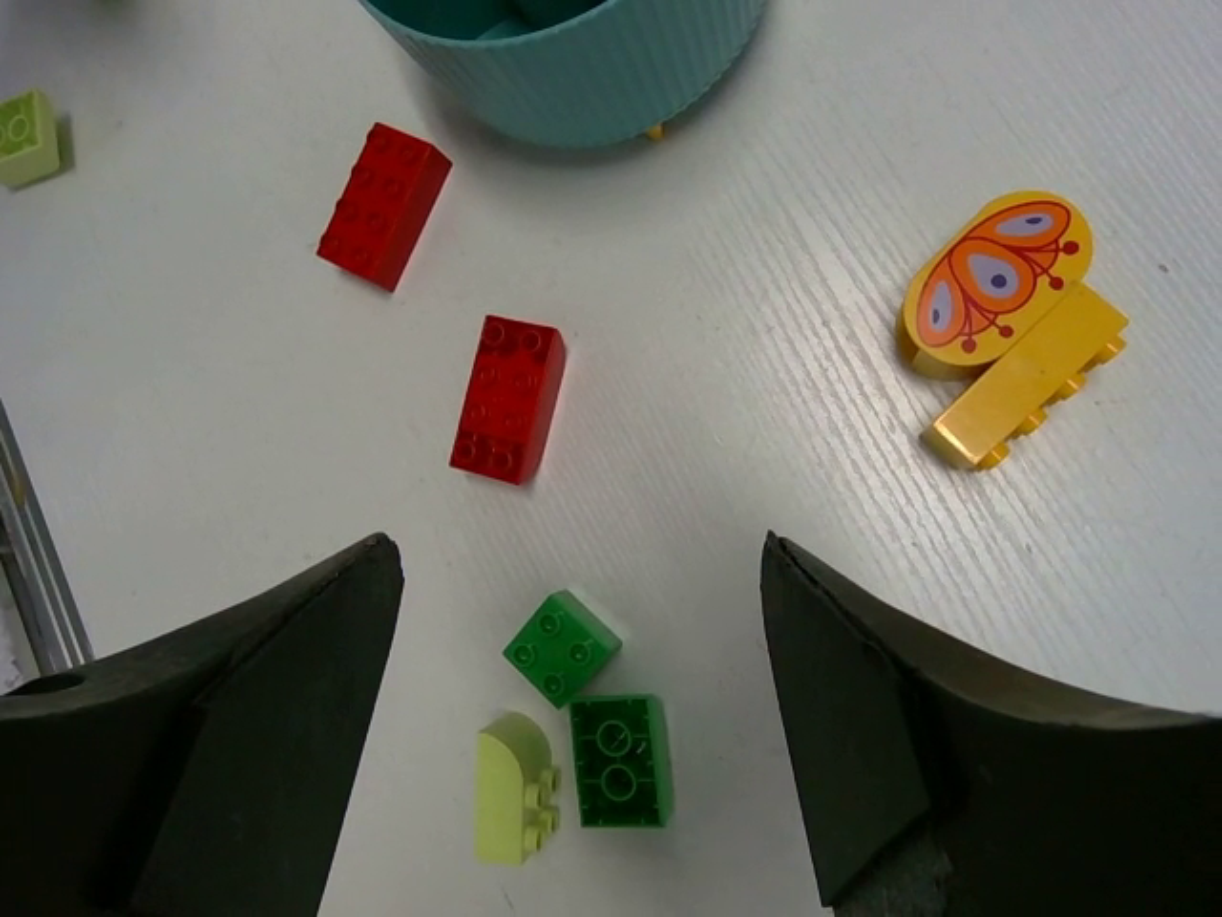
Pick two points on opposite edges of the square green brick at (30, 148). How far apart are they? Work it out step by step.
Real span ≈ 4.4 cm
Edges: (30, 92), (30, 182)
Span in pixels = 182 − 92 = 90 px
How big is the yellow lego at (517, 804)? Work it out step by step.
Real span ≈ 5.5 cm
Edges: (517, 713), (517, 864)
Span in pixels = 864 − 713 = 151 px
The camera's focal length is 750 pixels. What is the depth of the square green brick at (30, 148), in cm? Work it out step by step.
Depth = focal length × real span ÷ span in pixels = 750 × 4.4 ÷ 90 = 36.7 cm
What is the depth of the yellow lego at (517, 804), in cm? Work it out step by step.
Depth = focal length × real span ÷ span in pixels = 750 × 5.5 ÷ 151 = 27.3 cm
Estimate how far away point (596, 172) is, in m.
0.311
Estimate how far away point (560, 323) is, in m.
0.312
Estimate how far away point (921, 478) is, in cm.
27.1
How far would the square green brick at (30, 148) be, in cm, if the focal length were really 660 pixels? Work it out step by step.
Depth = focal length × real span ÷ span in pixels = 660 × 4.4 ÷ 90 = 32.3 cm
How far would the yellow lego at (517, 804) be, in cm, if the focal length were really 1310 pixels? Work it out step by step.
Depth = focal length × real span ÷ span in pixels = 1310 × 5.5 ÷ 151 = 47.7 cm
